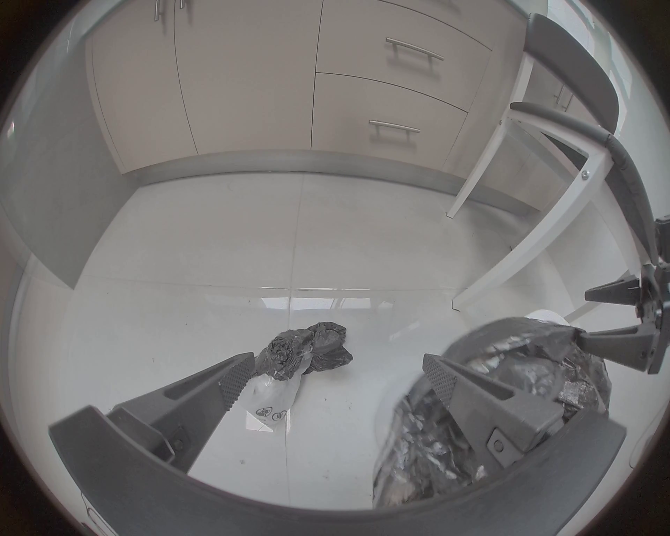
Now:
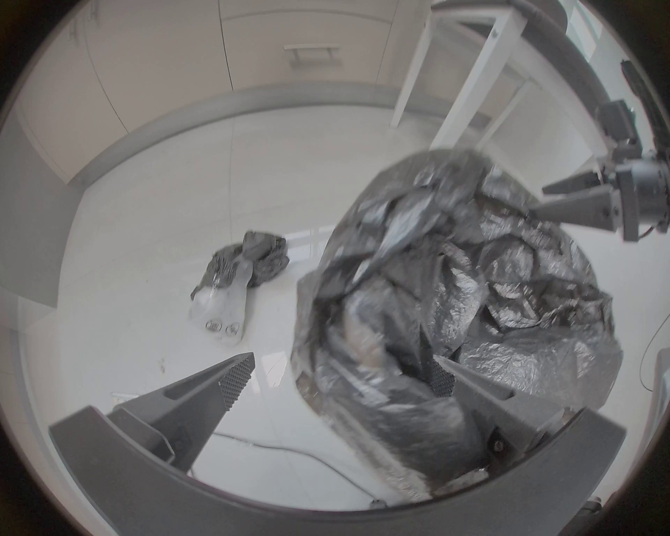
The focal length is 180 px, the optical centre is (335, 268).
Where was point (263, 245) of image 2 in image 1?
[334, 345]
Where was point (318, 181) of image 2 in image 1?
[381, 269]
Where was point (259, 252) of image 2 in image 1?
[327, 350]
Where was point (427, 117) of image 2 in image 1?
[477, 204]
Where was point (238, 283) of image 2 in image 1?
[297, 373]
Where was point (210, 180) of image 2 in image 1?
[274, 239]
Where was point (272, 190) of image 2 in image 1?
[336, 269]
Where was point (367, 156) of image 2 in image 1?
[426, 247]
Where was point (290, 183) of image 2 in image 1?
[354, 265]
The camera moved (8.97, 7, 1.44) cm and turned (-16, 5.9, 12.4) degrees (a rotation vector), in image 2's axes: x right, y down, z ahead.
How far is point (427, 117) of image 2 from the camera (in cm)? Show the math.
In image 1: (477, 204)
Lens distortion: too large to triangulate
Depth by eye ≈ 60.8 cm
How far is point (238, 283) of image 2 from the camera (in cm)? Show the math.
In image 1: (297, 373)
Lens distortion: too large to triangulate
Depth by eye ≈ 24.5 cm
